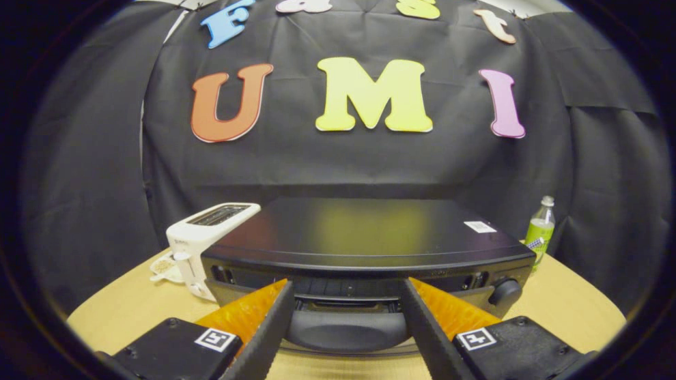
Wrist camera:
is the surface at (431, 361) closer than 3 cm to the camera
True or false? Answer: false
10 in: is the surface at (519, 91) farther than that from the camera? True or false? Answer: true
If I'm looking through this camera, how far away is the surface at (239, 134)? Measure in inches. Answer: about 25 in
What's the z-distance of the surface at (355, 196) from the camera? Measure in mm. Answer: about 614 mm
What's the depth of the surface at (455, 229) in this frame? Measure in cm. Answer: about 22 cm
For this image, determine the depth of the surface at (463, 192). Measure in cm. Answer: about 61 cm
